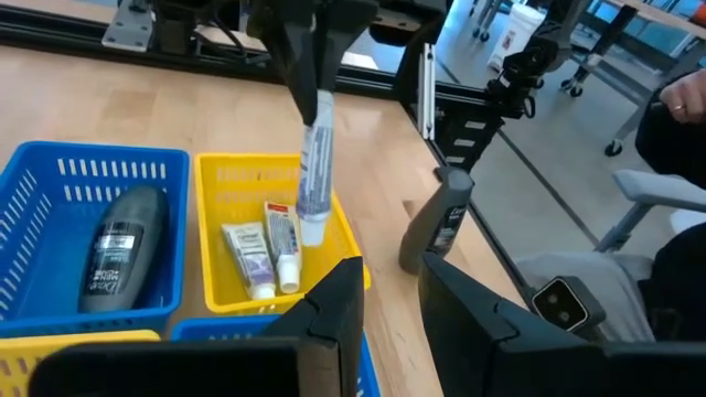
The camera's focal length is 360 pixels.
Prompt: Were the white toothpaste tube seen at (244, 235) exchanged with an item placed at the very middle of the picture, in which direction, left or right, would the white toothpaste tube be carried?
Response: right

Prompt: If x increases rightward in the image, is the image x of the dark deodorant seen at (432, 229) minus the image x of the white toothpaste tube positive or negative?
Response: positive

Prompt: From the viewpoint of someone looking back toward the camera, is the yellow tray seen at (241, 180) on their left or right?
Response: right

Prompt: If the yellow tray seen at (241, 180) were pushed a little toward the right edge of the frame, would it get farther from the centre?
Response: no

